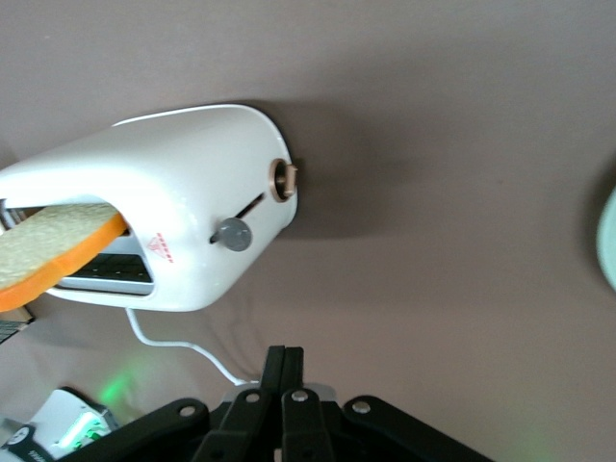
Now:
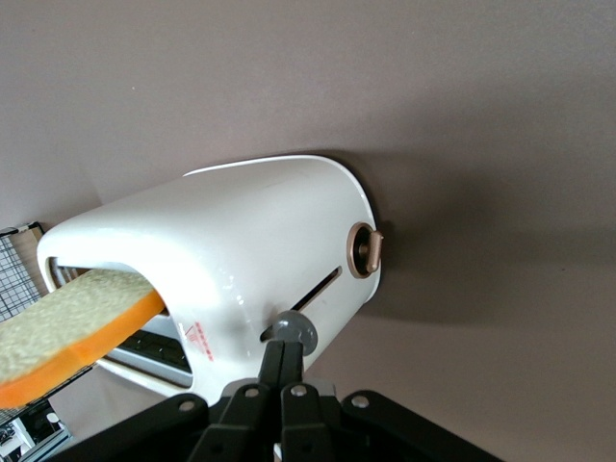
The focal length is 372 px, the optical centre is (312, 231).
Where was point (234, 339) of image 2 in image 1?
[190, 243]
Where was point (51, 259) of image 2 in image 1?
[1, 201]
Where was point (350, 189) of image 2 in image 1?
[269, 131]
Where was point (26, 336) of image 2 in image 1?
[2, 261]
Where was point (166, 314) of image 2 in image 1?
[128, 234]
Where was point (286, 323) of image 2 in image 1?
[228, 227]
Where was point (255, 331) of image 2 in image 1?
[205, 236]
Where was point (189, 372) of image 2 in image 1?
[150, 281]
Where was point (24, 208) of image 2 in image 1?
out of view
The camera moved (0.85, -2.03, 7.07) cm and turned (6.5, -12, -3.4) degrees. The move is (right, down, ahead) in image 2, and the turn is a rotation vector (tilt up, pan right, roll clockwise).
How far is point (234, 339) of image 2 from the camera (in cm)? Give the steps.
Same point in image 1: (190, 243)
Lens distortion: small
With the camera's turn undone = (190, 243) rotated by (-6.5, 12, 3.4) degrees = (270, 279)
Disparity in y = 279 - 339 = -60 px
Pixels from centre = 279 - 231 = 48 px
Depth = (focal length · move down - pixels from centre · move ahead) / disparity = (372 · (-2.03) - 48 · 7.07) / (-60) = (-755.16 - 339.36) / (-60) = -1094.52 / (-60) = 18.2 cm
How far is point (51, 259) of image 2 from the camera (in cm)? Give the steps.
Same point in image 1: (1, 201)
Lens distortion: small
With the camera's turn undone = (1, 201) rotated by (-6.5, 12, 3.4) degrees = (117, 231)
Disparity in x = 117 - 51 = 66 px
Pixels from centre = 117 - 312 = -195 px
Depth = (focal length · move right - pixels from centre · move ahead) / disparity = (372 · 0.85 - (-195) · 7.07) / 66 = (316.2 - (-1378.65)) / 66 = 1694.85 / 66 = 25.7 cm
